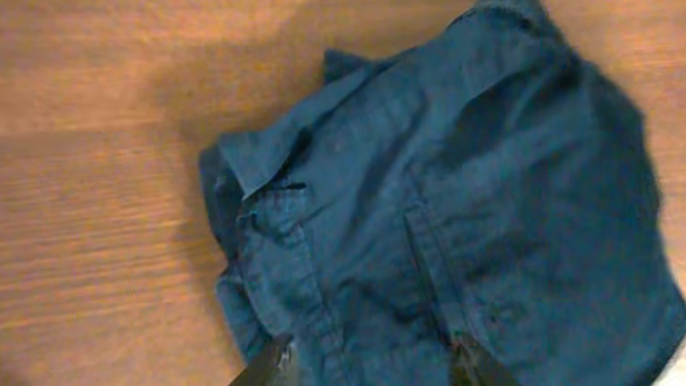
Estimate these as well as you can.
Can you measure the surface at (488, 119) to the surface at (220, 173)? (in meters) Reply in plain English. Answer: The surface at (488, 119) and the surface at (220, 173) are 0.172 m apart.
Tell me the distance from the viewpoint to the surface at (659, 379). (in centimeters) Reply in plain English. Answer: Seen from the camera, the surface at (659, 379) lies at a depth of 30.1 cm.
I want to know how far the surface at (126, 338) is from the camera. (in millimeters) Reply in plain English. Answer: The estimated depth of the surface at (126, 338) from the camera is 247 mm.
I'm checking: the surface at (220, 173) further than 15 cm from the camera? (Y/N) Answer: Y
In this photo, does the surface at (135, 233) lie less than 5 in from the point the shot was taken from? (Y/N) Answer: N
